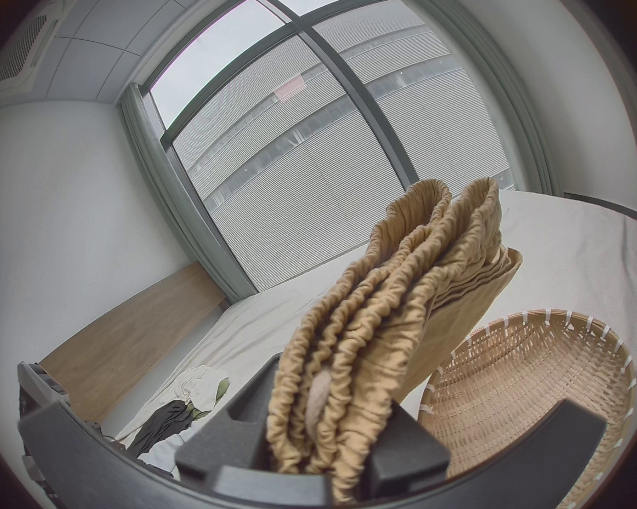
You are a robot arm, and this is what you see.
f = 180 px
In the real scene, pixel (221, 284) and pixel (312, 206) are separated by 0.94 metres, point to point.
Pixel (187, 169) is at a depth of 1.27 metres.
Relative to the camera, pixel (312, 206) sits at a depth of 1.22 metres.
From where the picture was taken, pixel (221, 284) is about 1.37 metres away.
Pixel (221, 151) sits 1.19 metres from the camera.
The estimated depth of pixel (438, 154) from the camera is 0.90 metres.
